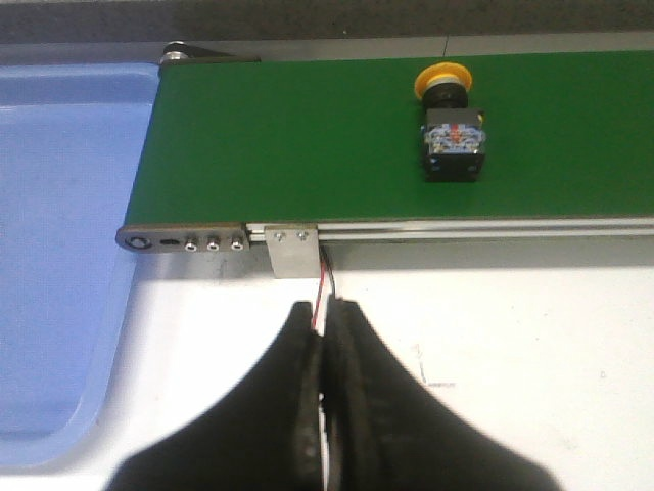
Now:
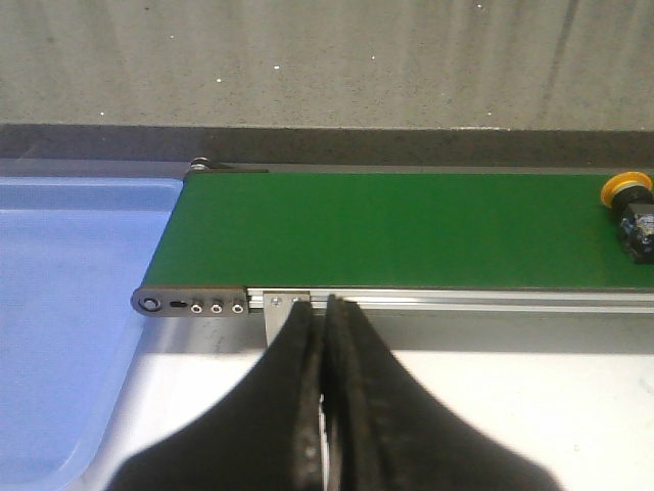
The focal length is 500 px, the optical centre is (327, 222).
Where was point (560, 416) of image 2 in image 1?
[584, 340]
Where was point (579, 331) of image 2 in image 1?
[613, 241]
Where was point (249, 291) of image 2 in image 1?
[248, 226]
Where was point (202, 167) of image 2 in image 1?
[180, 55]
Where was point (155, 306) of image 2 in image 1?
[145, 244]
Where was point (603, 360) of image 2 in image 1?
[636, 274]
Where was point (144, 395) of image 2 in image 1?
[148, 329]
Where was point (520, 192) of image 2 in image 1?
[565, 80]
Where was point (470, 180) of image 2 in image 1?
[505, 64]
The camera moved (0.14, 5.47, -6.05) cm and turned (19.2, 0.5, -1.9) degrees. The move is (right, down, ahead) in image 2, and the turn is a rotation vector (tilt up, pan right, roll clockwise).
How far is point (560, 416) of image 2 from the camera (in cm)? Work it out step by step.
Match in image 1: (584, 340)
Lens distortion: small
With the camera's turn undone = (584, 340) rotated by (-19.2, -0.5, 1.9) degrees = (610, 550)
Parallax in y = 550 - 416 = 134 px
Pixels from centre = 550 - 222 = 328 px
Depth = (focal length · move down - pixels from centre · move ahead) / parallax = (500 · 5.47 - 328 · (-6.05)) / 134 = (2735 - (-1984.4)) / 134 = 4719.4 / 134 = 35.2 cm
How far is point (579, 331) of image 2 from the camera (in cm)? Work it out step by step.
Match in image 1: (613, 241)
Lens distortion: small
With the camera's turn undone = (613, 241) rotated by (-19.2, -0.5, 1.9) degrees = (625, 428)
Parallax in y = 428 - 331 = 97 px
Pixels from centre = 428 - 222 = 206 px
Depth = (focal length · move down - pixels from centre · move ahead) / parallax = (500 · 5.47 - 206 · (-6.05)) / 97 = (2735 - (-1246.3)) / 97 = 3981.3 / 97 = 41.0 cm
